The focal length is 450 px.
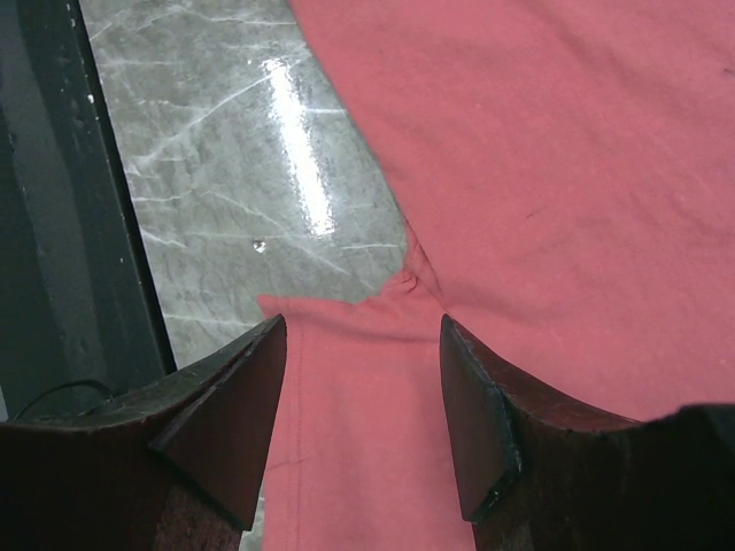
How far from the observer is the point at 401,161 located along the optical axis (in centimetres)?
24.4

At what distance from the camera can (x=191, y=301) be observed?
269mm

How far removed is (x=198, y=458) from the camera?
79 mm

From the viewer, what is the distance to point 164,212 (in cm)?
27.4

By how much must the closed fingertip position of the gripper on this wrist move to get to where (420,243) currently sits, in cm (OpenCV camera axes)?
(2.9, -3.4, 9.2)

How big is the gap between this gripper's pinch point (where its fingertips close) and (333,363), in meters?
0.108

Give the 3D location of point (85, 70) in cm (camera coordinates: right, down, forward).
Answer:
(-18.5, -12.9, 28.5)

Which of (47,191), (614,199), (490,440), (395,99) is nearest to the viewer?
(490,440)

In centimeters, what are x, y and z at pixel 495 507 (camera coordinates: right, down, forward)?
(2.1, 4.1, 7.8)

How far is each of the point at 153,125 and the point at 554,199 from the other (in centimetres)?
23.9

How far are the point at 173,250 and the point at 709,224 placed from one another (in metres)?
0.288

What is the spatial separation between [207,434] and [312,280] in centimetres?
17.4

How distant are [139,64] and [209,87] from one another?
0.170 ft

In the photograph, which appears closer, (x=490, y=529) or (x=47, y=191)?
(x=490, y=529)

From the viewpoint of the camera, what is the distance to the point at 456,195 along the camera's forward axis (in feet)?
0.782

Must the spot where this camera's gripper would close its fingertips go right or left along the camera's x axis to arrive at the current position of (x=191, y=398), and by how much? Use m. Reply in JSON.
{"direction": "left", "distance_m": 0.028}

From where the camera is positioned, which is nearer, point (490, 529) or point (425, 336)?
point (490, 529)

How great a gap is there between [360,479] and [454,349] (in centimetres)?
16.2

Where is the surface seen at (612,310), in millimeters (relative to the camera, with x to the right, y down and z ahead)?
(117, 18, 223)

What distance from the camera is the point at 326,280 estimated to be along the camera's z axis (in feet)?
0.833

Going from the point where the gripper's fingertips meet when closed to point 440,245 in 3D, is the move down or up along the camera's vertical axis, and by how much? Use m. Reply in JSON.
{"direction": "up", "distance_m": 0.033}

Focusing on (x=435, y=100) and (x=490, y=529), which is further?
(x=435, y=100)

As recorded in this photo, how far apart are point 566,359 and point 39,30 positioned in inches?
14.87

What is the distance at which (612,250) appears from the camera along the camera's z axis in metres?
0.223

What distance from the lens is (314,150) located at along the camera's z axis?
256mm

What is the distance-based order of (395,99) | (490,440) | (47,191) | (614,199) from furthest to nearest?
(47,191)
(395,99)
(614,199)
(490,440)

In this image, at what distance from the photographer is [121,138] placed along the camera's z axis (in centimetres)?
28.0
